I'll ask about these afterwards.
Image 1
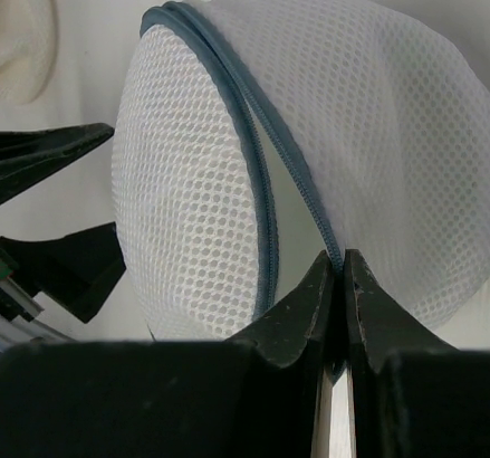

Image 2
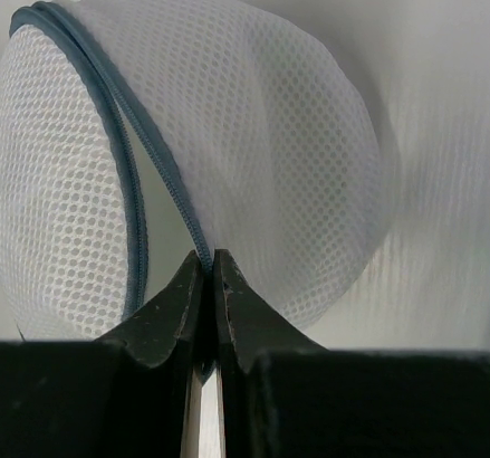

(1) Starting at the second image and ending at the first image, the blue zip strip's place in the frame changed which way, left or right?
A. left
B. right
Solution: B. right
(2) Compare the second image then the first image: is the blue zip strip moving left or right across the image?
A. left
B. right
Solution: B. right
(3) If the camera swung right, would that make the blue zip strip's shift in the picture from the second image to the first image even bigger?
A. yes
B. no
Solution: B. no
